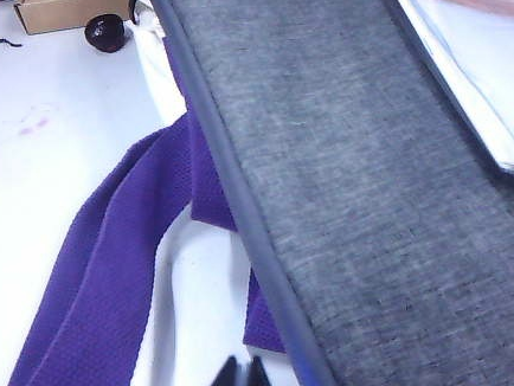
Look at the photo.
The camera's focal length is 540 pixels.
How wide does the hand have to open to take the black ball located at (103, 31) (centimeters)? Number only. 2.9
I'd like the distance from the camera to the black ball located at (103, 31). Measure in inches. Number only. 16.2
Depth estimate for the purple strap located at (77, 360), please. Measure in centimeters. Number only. 18.1
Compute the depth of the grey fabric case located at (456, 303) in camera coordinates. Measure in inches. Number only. 5.6
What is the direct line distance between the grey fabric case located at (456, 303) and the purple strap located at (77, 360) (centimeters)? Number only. 12.5
